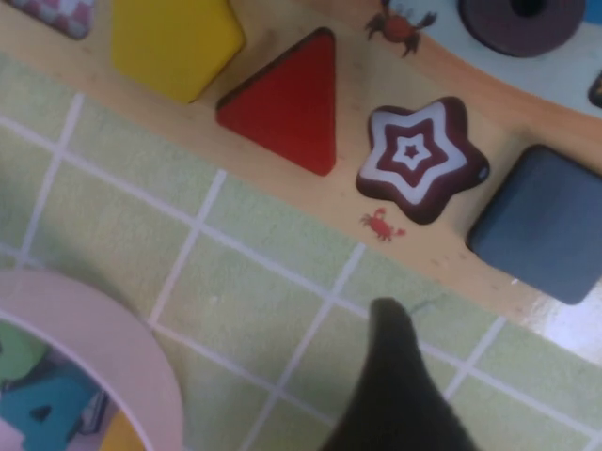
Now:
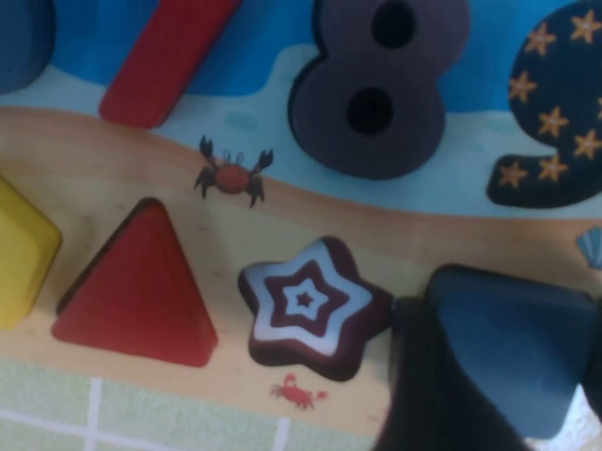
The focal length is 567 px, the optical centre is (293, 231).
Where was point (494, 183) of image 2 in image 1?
[594, 89]
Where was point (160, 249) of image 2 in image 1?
[322, 71]
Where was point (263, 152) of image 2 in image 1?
[429, 13]
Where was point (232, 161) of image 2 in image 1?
[402, 14]
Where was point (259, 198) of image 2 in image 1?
[411, 51]
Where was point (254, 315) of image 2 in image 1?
[369, 153]
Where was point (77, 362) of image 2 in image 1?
[212, 156]
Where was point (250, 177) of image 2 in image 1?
[411, 31]
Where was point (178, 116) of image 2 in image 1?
out of view
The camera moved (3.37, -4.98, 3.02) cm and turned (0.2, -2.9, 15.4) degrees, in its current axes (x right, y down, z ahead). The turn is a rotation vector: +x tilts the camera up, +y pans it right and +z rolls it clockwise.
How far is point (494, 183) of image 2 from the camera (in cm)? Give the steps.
Same point in image 1: (594, 89)
Lens distortion: small
Corrected for the turn = (594, 89) rotated by (-0.2, 2.9, -15.4) degrees = (581, 7)
Shift in y = 7 - 183 = -176 px
Pixels from centre = 7 - 231 = -224 px
Depth = (focal length × move down - pixels from centre × move ahead) / shift = (567 × (-4.98) - (-224) × 3.02) / (-176) = (-2823.66 - (-676.48)) / (-176) = -2147.18 / (-176) = 12.2 cm
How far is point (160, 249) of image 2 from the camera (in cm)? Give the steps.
Same point in image 1: (322, 71)
Lens distortion: small
Corrected for the turn = (322, 71) rotated by (-0.2, 2.9, -15.4) degrees = (307, 67)
Shift in y = 67 - 249 = -182 px
Pixels from centre = 67 - 231 = -164 px
Depth = (focal length × move down - pixels from centre × move ahead) / shift = (567 × (-4.98) - (-164) × 3.02) / (-182) = (-2823.66 - (-495.28)) / (-182) = -2328.38 / (-182) = 12.8 cm
